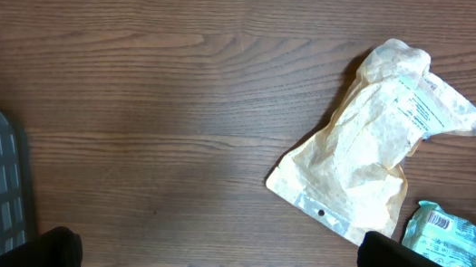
To swap the beige pouch @ column 337, row 176 and the teal packet @ column 442, row 237, which way should someone at the camera slide the beige pouch @ column 337, row 176, right or left?
=> right
Reading the objects left to right like words in a sentence, does the teal packet @ column 442, row 237 come before or after the beige pouch @ column 337, row 176?
=> after
